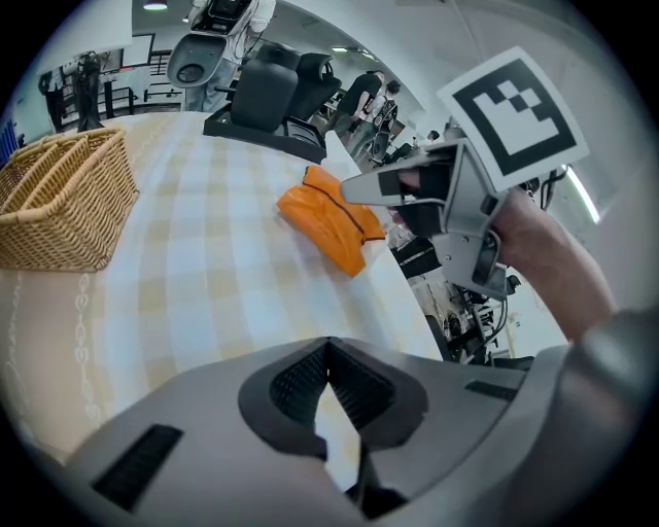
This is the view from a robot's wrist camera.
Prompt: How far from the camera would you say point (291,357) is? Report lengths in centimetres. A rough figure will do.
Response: The depth is 8 centimetres.

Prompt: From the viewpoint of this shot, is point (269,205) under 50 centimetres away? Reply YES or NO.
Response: YES

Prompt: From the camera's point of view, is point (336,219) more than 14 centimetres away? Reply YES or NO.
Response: YES

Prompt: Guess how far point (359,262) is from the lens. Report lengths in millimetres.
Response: Somewhere near 206 millimetres.

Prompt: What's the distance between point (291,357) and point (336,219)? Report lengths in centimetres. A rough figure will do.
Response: Just about 16 centimetres.

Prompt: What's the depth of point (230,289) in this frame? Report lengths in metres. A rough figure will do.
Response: It's roughly 0.14 metres from the lens.

